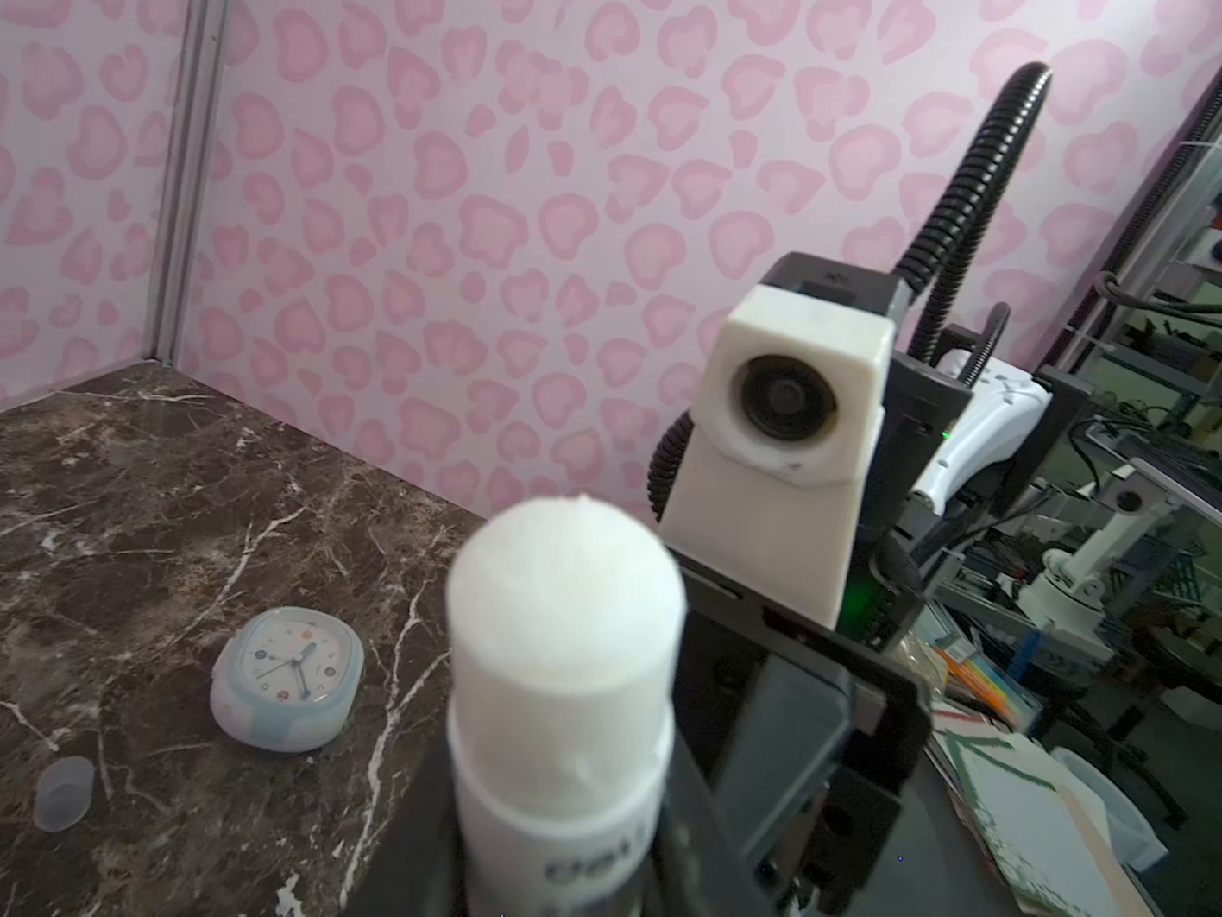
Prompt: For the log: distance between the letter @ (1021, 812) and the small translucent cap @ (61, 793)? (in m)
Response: About 0.846 m.

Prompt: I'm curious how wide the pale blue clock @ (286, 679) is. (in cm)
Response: I'd put it at 10.0 cm.

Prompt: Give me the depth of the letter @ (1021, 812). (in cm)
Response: Its depth is about 60.7 cm.

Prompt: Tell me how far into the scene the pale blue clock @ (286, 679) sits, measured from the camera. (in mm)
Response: 423 mm from the camera.

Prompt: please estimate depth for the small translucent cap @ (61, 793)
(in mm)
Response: 339 mm or so.

